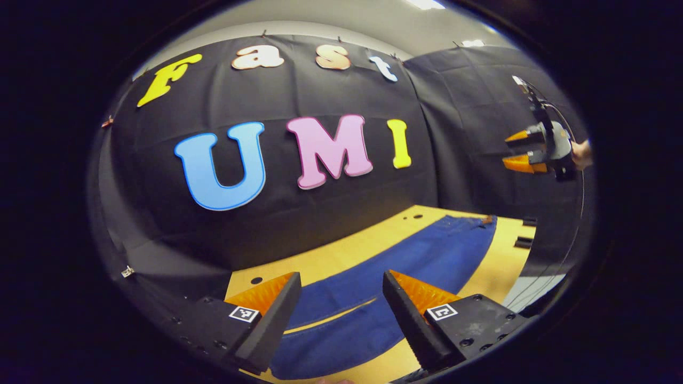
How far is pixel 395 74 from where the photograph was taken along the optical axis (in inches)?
28.58

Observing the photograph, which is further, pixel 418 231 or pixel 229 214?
pixel 418 231

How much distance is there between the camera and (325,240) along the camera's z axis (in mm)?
731

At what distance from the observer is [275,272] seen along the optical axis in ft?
1.932

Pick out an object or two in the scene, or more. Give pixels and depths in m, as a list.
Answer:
- wooden table (341, 250): 0.681 m

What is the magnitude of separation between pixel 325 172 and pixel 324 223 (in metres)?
0.244

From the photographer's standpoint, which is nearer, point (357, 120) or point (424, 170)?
point (357, 120)

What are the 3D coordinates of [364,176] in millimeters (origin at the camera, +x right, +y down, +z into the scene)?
(97, -91, 712)

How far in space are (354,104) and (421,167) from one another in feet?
1.738

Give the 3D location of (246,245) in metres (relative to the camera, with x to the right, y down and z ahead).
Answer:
(-0.383, 0.229, 0.589)

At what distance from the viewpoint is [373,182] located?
739 millimetres

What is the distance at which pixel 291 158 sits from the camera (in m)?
0.576

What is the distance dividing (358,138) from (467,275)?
2.157ft

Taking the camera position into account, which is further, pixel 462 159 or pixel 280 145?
pixel 462 159

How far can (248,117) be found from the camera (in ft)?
1.572

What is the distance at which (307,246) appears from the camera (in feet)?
2.314

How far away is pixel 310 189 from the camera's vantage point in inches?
24.87

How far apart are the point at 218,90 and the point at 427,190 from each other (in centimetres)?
118.1
